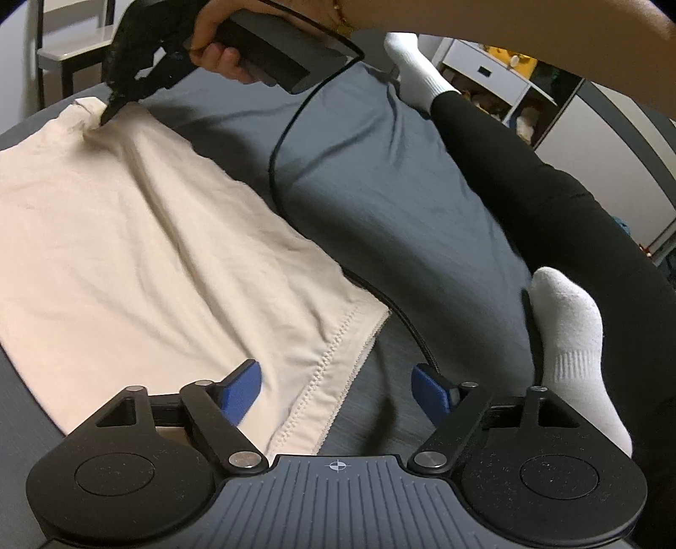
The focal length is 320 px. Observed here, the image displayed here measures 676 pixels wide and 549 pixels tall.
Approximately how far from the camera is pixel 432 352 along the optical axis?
7.70 inches

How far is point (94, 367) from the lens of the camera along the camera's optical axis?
0.120m

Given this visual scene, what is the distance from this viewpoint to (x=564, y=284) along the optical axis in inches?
9.25

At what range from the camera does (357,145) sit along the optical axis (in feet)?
1.059

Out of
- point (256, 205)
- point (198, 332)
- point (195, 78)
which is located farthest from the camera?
point (195, 78)

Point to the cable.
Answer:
[272,169]

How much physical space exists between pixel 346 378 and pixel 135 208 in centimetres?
17.4

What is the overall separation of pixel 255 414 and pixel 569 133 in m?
2.030

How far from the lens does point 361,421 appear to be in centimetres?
15.7

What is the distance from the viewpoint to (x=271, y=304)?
17.3 cm

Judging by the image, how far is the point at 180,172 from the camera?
0.647ft

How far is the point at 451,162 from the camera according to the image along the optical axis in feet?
1.333

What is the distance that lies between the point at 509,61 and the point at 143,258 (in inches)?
81.60

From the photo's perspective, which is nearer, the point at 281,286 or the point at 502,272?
the point at 281,286

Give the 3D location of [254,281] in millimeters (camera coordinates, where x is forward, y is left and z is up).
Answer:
(179, 47, 8)

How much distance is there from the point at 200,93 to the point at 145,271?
26.0cm

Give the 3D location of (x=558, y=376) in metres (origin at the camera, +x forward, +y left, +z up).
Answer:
(0.207, -0.183, -0.067)

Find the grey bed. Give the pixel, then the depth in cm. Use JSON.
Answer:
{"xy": [380, 190], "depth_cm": 28.4}

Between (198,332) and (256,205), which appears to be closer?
(198,332)
